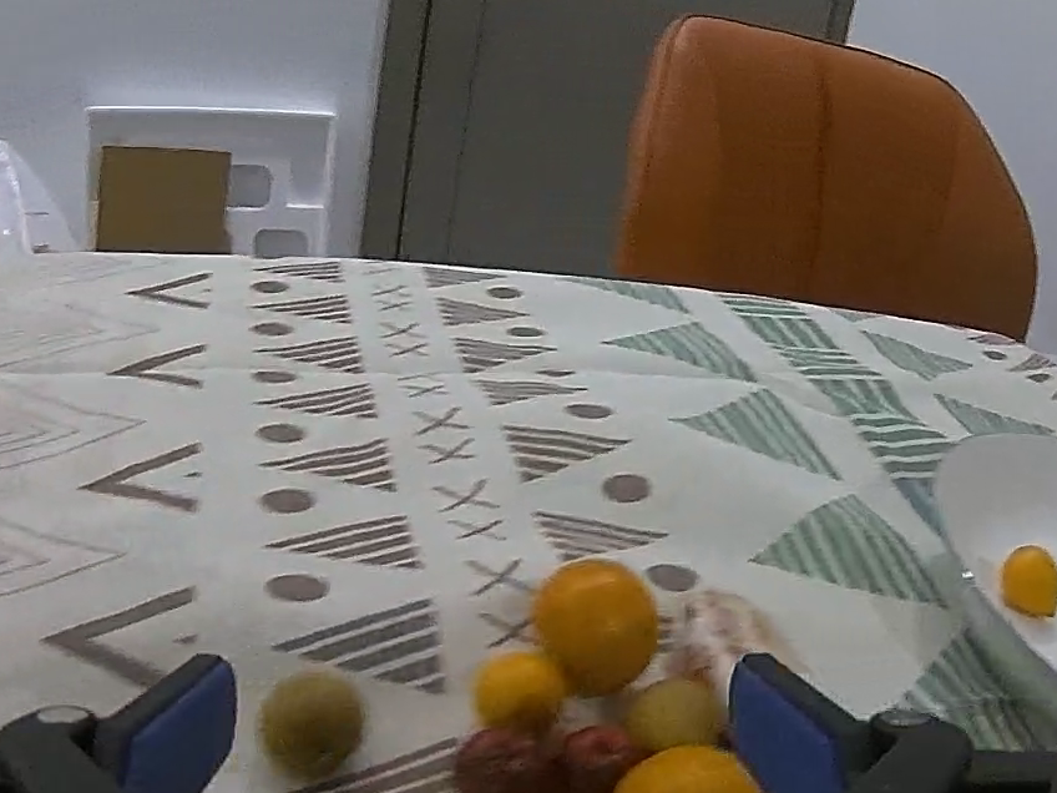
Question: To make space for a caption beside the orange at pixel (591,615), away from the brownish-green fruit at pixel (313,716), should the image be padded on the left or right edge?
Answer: right

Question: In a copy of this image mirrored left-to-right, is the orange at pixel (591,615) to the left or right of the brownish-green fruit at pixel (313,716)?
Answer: left

